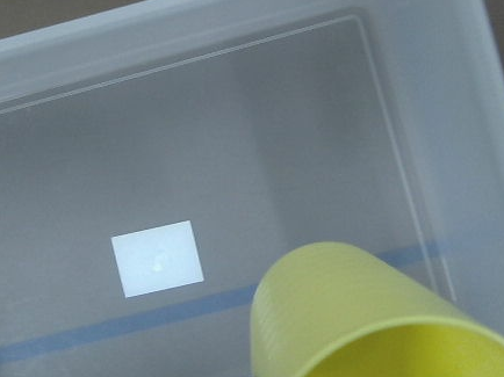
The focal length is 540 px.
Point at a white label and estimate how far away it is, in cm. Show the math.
Pixel: (155, 260)
Edge pixels: (117, 268), (196, 250)
Apparent span = √((196 − 117)² + (268 − 250)²) = 81 px
Actual span ≈ 4.6 cm
Depth = focal length × actual span ÷ apparent span = 540 × 4.6 ÷ 81 = 30.7 cm
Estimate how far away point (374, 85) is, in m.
0.30
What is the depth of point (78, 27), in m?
0.20
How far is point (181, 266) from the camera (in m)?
0.30
